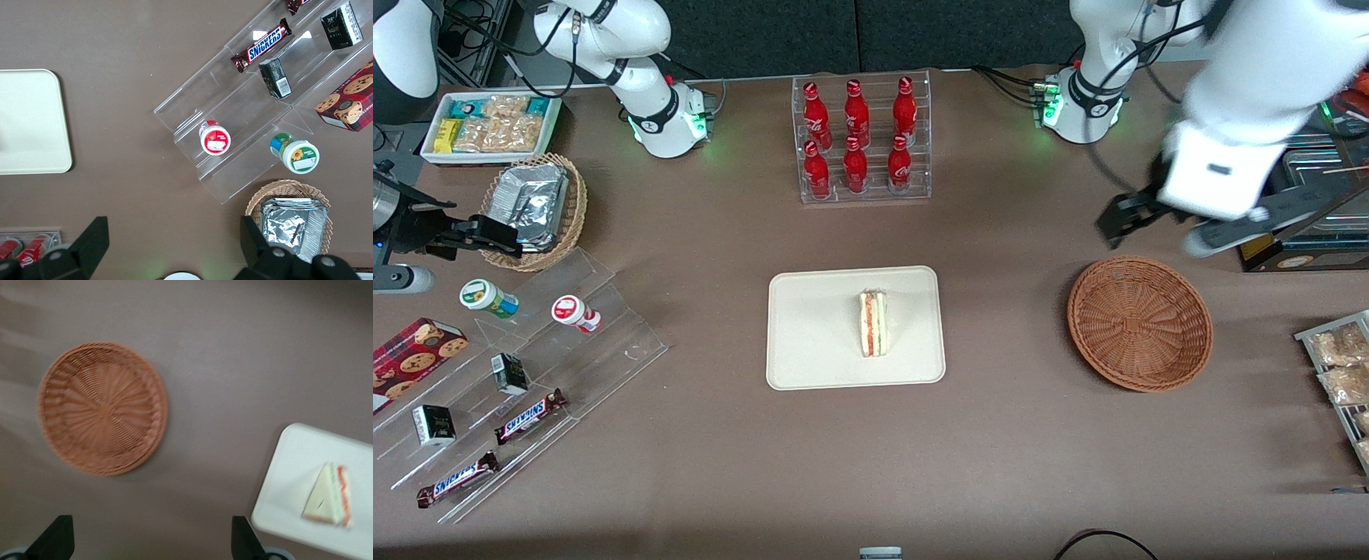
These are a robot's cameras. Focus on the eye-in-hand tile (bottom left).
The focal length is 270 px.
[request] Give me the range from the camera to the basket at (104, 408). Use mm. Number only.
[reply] 628
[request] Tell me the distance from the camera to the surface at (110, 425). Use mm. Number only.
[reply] 630
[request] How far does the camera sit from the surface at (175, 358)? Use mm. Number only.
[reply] 626
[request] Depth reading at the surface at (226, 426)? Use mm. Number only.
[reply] 635
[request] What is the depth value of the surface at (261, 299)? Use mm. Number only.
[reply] 613
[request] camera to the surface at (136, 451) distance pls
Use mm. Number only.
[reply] 614
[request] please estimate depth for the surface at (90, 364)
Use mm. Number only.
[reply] 615
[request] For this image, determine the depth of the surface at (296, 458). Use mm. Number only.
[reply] 634
